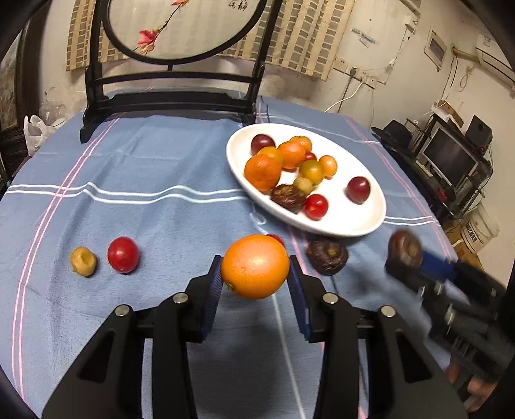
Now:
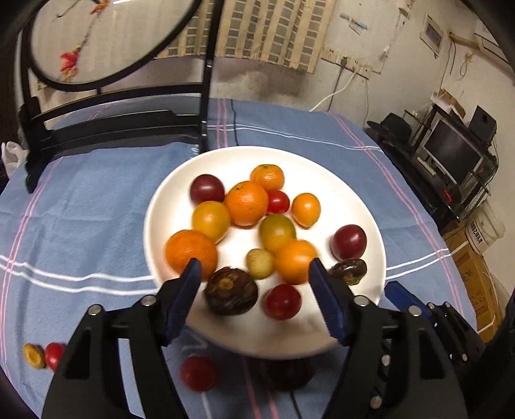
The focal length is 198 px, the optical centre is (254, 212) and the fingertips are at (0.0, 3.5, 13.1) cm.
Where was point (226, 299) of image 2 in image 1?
[288, 196]
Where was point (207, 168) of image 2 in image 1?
[262, 131]
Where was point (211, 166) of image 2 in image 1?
[264, 131]
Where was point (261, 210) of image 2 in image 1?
[301, 158]
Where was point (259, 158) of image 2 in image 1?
[293, 133]
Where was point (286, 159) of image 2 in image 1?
[313, 135]
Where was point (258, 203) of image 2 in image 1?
[300, 153]
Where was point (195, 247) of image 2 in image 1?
[270, 162]
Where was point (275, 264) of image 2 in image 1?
[313, 186]
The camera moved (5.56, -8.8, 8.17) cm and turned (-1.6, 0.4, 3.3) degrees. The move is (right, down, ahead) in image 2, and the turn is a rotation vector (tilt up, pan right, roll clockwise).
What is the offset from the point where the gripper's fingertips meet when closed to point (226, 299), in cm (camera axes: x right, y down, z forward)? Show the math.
Match in image 1: (288, 196)
Lens distortion: small
Corrected for the turn = (288, 196) rotated by (1.6, -0.4, -3.3) degrees = (286, 189)
Shift in y = 189 - 299 = -110 px
Pixels from centre = 189 - 212 = -23 px
Depth = (focal length × move down - pixels from centre × move ahead) / shift = (198 × (-8.8) - (-23) × 8.17) / (-110) = (-1742.4 - (-187.91)) / (-110) = -1554.49 / (-110) = 14.1 cm
Right of the camera ≈ -2.2 cm
Down from the camera ≈ 6.8 cm
Offset = (right, down, depth) - fingertips = (-2.2, 6.8, 14.1) - (0.0, 3.5, 13.1) = (-2.2, 3.3, 1.0) cm
Is that point where the fingertips would close? no
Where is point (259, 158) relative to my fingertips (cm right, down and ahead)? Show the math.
Match in image 1: (293, 133)
Lens distortion: too large to triangulate
Estimated depth ≈ 26.6 cm
Right of the camera = (x - centre x) × depth / focal length = (259 - 254) × 26.6 / 198 = 0.7 cm
Down from the camera = (y - centre y) × depth / focal length = (158 - 212) × 26.6 / 198 = -7.3 cm
Offset = (right, down, depth) - fingertips = (0.7, -7.3, 26.6) - (0.0, 3.5, 13.1) = (0.7, -10.8, 13.5) cm
Is that point where the fingertips would close? no
